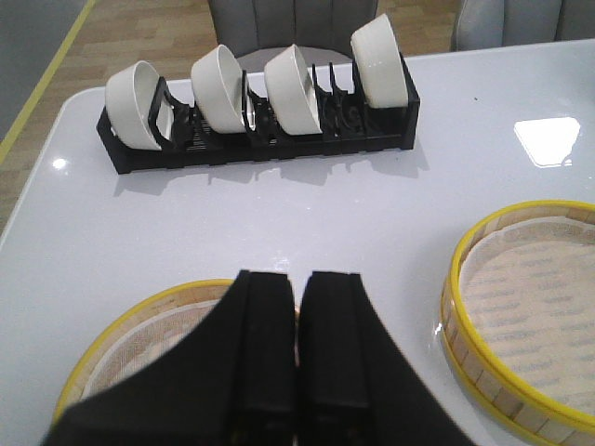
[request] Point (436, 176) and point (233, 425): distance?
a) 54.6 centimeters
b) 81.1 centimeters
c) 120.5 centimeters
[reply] a
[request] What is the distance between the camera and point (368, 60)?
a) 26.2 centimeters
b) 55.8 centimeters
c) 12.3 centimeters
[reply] b
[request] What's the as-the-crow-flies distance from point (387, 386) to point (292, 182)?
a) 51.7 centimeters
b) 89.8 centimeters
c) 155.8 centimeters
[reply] a
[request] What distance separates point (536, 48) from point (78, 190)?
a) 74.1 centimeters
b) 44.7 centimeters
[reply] a
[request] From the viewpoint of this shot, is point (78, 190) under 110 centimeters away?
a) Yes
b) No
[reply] a
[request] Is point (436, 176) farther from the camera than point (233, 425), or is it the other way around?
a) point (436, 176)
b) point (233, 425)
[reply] a
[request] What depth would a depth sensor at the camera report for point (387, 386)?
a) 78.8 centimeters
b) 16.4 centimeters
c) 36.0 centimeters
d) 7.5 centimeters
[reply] d
